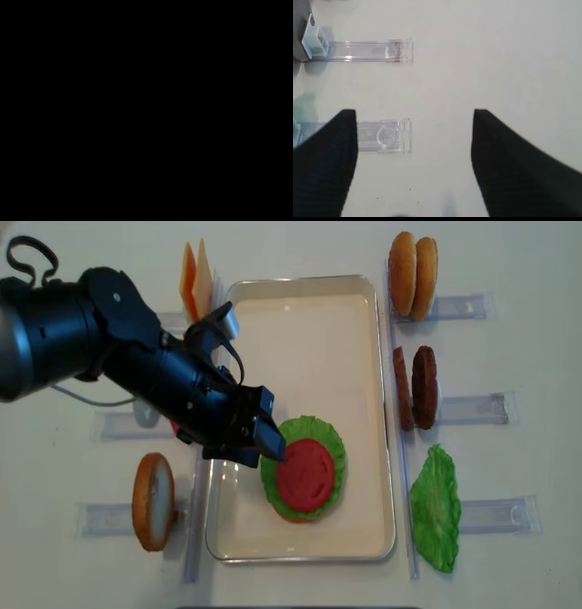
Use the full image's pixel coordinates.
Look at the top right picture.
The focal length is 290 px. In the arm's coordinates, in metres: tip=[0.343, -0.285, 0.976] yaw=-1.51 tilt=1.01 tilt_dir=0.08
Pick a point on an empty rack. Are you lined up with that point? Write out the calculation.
Empty rack: at (384, 136)
Spot straight below the gripper: (418, 212)
Offset right in the image ≈ -0.035 m
Offset up in the image ≈ 0.071 m
Image right, in the arm's axes = (cos(yaw), sin(yaw)) = (cos(-1.51), sin(-1.51)) = (0.061, -0.998)
Image up, in the arm's axes = (-sin(yaw), cos(yaw)) = (0.998, 0.061)
Move = offset right × image right + offset up × image up = -0.035 × (0.061, -0.998) + 0.071 × (0.998, 0.061) = (0.069, 0.039) m
Target = tip + move = (0.343, -0.285) + (0.069, 0.039) = (0.412, -0.246) m
Distance to move = √(0.069² + 0.039²) = 0.079 m
Lined up (within 0.02 m)? 0.079 ≥ 0.02, so no
